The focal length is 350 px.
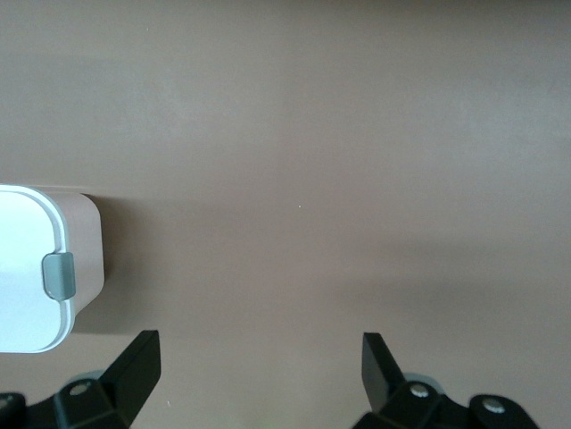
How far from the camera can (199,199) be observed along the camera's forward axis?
597 millimetres

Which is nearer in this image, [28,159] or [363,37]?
[363,37]

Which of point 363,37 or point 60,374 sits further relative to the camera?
point 60,374

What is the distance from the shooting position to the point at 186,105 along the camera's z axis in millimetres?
572

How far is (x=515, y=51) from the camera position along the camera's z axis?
0.550 meters

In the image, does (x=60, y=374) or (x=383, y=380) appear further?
(x=60, y=374)

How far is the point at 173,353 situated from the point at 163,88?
0.473 metres

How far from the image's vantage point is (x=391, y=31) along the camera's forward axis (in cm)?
54.9

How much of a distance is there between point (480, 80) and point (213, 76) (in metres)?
0.436

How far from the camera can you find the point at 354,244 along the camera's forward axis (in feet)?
1.981

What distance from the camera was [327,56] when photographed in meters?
0.556

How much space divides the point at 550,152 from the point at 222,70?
0.564 m

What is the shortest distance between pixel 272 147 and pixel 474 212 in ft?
1.193

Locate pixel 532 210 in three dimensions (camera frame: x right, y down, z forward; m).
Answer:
(0.421, -0.009, 0.589)

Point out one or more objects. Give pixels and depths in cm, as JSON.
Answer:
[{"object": "box", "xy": [84, 255], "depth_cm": 52.2}]

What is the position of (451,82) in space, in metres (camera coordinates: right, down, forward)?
(0.267, -0.217, 0.559)

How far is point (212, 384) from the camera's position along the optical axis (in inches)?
25.65

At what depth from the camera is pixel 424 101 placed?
1.852ft
